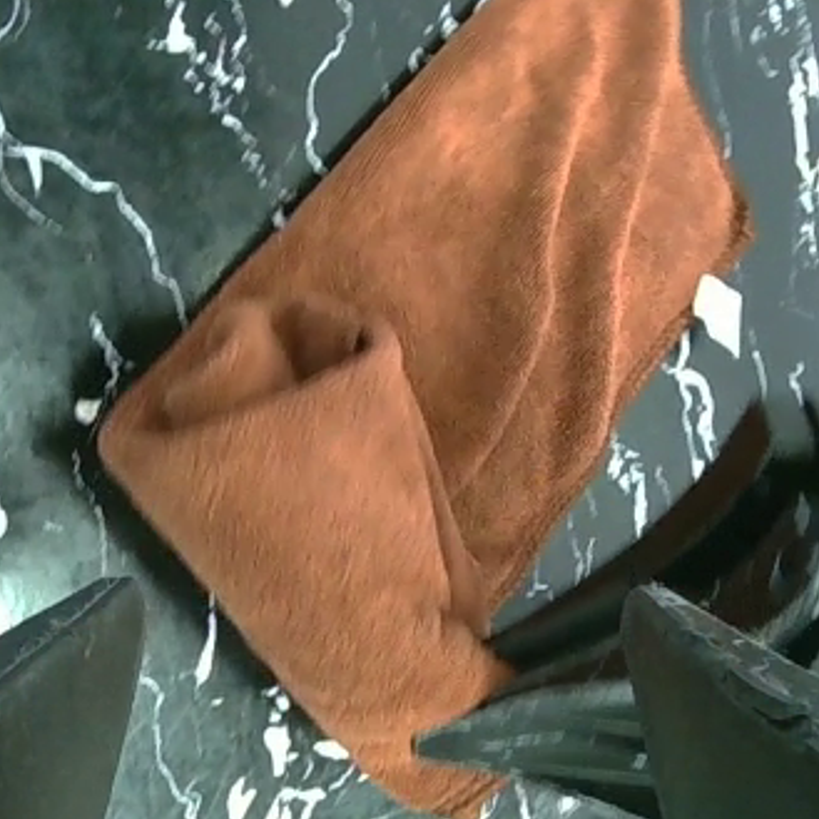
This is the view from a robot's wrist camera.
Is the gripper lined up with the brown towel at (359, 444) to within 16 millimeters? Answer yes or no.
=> no
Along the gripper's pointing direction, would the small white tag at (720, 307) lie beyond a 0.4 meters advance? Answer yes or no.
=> no
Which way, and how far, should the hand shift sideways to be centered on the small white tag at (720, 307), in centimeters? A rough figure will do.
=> right by 14
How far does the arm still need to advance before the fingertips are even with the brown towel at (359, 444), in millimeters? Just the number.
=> 63
